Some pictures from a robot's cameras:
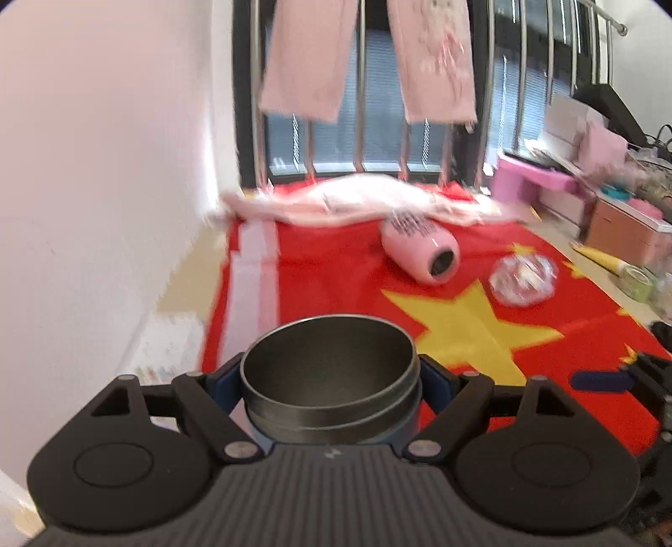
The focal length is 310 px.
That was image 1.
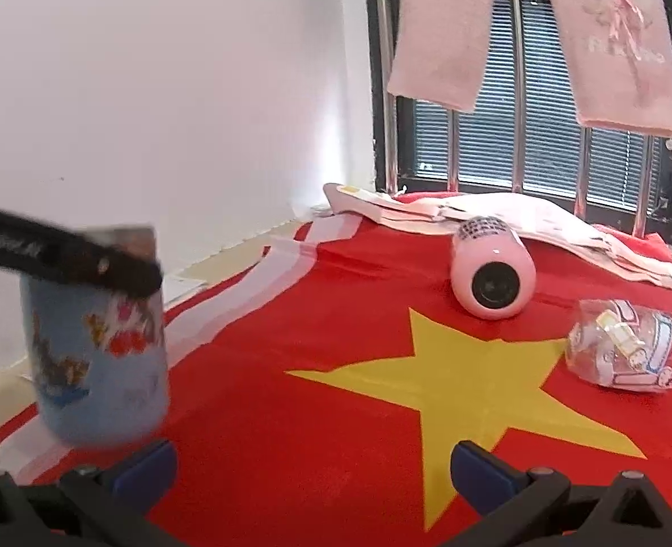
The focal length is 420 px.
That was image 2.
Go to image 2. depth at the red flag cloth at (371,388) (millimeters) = 276
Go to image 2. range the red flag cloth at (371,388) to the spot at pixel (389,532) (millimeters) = 118
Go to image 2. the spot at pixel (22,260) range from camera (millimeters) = 105
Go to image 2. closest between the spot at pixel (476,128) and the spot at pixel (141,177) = spot at pixel (141,177)
